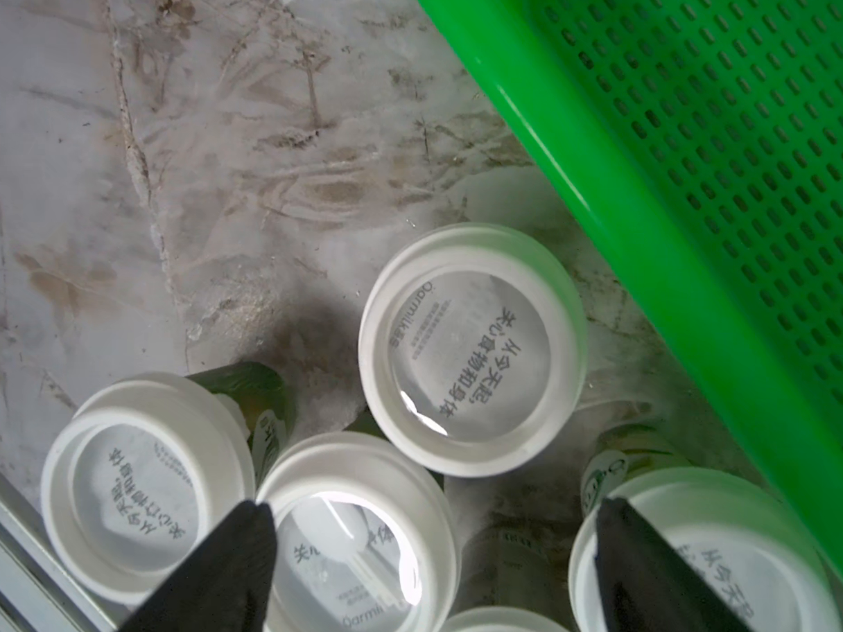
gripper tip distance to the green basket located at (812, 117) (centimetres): 20.2
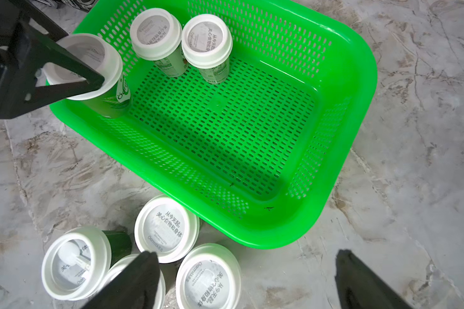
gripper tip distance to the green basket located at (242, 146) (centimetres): 23.7
